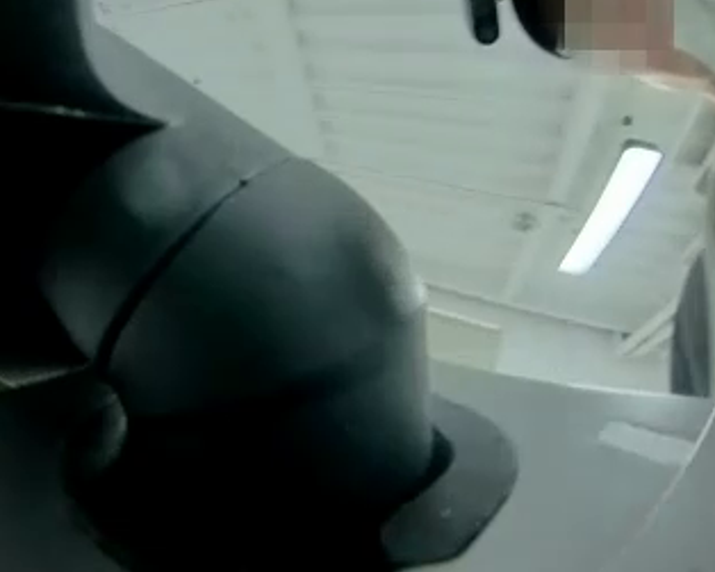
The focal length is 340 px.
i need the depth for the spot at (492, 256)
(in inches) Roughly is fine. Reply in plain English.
Measured from the camera, the spot at (492, 256) is 120 in away.
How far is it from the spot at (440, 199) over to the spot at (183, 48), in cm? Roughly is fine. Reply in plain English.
distance from the spot at (440, 199) to the spot at (183, 48) is roughly 242 cm
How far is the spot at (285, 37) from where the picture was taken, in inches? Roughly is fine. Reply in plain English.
The estimated depth of the spot at (285, 37) from the camera is 67 in.
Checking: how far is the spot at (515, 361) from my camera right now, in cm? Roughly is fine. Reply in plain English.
Looking through the camera, the spot at (515, 361) is about 343 cm away.
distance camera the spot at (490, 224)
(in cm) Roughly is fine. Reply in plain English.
The spot at (490, 224) sits 272 cm from the camera.
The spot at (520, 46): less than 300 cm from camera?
Yes.
